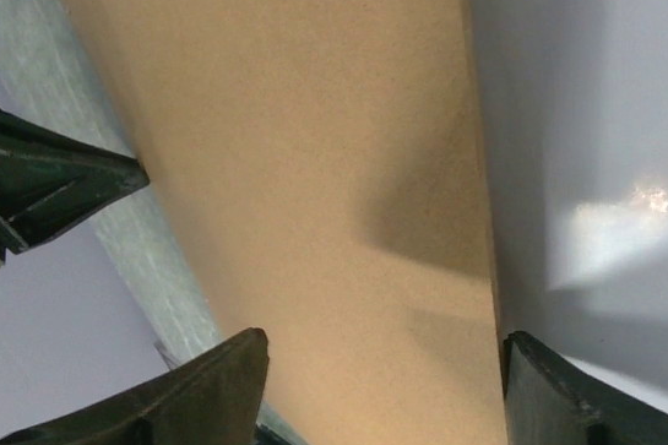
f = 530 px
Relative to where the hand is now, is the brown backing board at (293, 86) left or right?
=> Left.
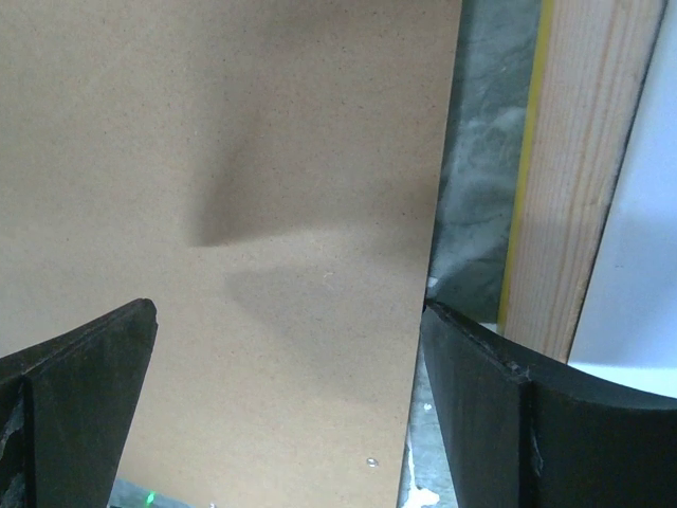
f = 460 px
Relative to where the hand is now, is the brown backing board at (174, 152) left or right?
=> Left.
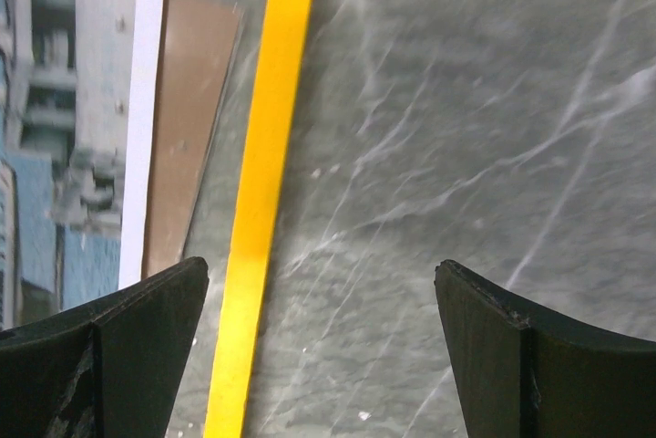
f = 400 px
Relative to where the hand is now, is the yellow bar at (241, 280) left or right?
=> Left.
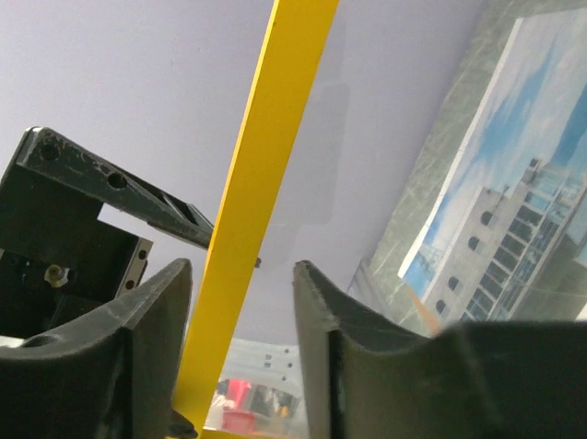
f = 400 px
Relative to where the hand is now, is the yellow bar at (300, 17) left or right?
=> Right.
